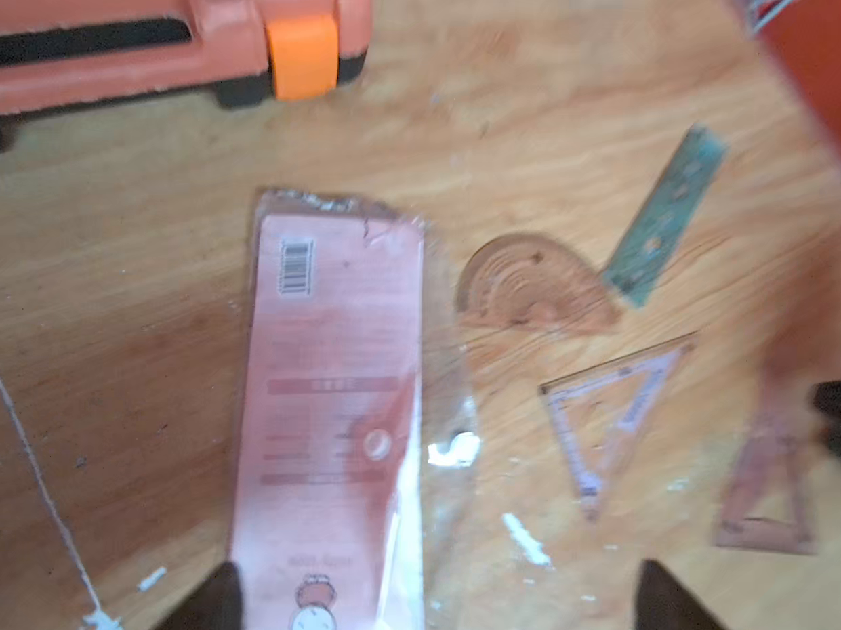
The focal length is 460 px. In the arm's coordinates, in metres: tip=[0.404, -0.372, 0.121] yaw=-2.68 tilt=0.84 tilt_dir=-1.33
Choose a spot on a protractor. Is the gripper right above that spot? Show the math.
Protractor: at (533, 286)
Spot straight below the gripper: (377, 546)
Error right in the image ≈ 0.079 m
Error up in the image ≈ 0.117 m
Image right, in the arm's axes = (cos(yaw), sin(yaw)) = (cos(-2.68), sin(-2.68)) = (-0.895, -0.445)
Image up, in the arm's axes = (-sin(yaw), cos(yaw)) = (0.445, -0.895)
Move = error right * image right + error up * image up = 0.079 * (-0.895, -0.445) + 0.117 * (0.445, -0.895) = (-0.019, -0.140) m
Target = tip + move = (0.404, -0.372) + (-0.019, -0.140) = (0.385, -0.512) m
Length of the move = sqrt((-0.019)^2 + (-0.140)^2) = 0.141 m
Lined up (within 0.02 m)? 0.141 >= 0.02, so no
